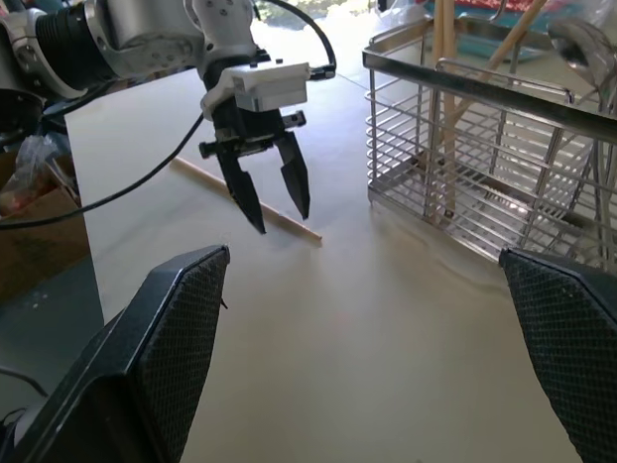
The z-distance from the camera to the spot at pixel [471, 240] is 313mm.
Between the spot at pixel [111, 74] and the spot at pixel [95, 171], the more distant from the lens is the spot at pixel [95, 171].
Along the camera's viewing axis, the spot at pixel [70, 55] is 289mm out.
Looking at the spot at pixel [291, 266] and the spot at pixel [550, 374], what sits nearer the lens is the spot at pixel [550, 374].
Measured point to point, the spot at pixel [291, 266] and the spot at pixel [95, 171] are 301mm apart.
The spot at pixel [426, 81] lies at roughly 233mm from the camera.
